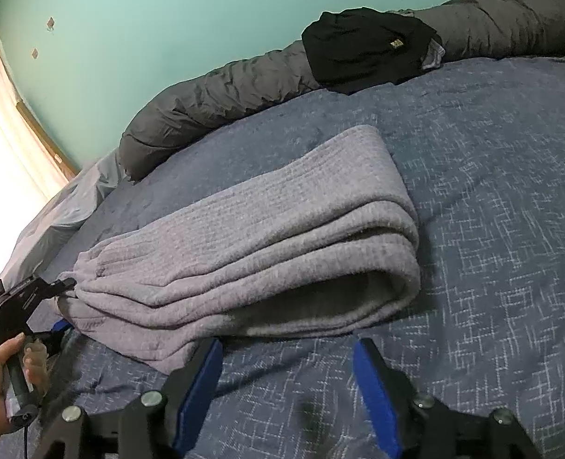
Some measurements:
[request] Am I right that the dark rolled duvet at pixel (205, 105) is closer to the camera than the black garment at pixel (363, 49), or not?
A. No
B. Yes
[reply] A
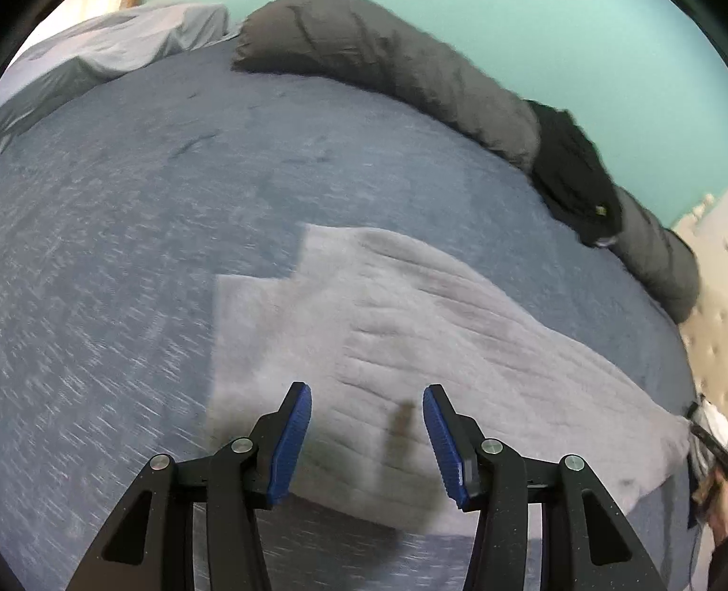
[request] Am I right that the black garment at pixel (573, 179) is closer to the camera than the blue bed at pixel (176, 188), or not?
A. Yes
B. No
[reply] B
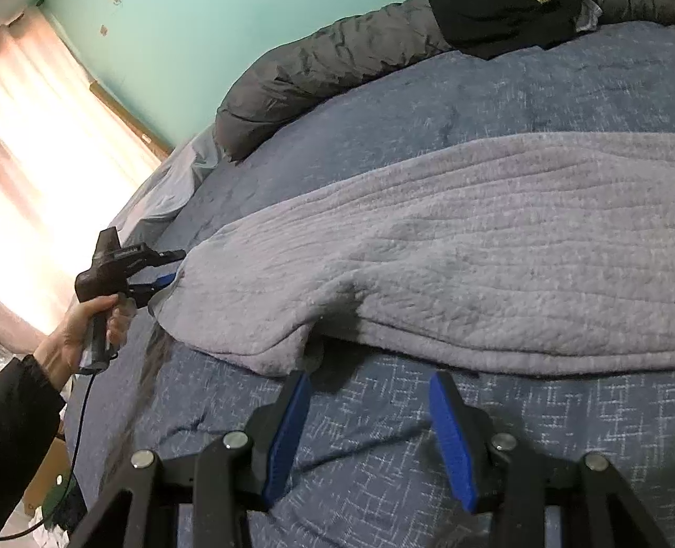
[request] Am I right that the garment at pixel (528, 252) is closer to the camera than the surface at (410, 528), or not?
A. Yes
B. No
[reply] B
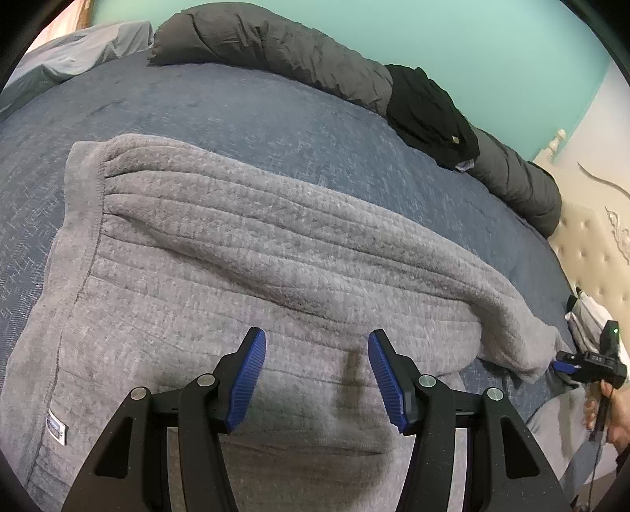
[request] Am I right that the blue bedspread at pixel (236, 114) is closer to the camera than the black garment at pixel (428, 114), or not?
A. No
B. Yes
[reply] B
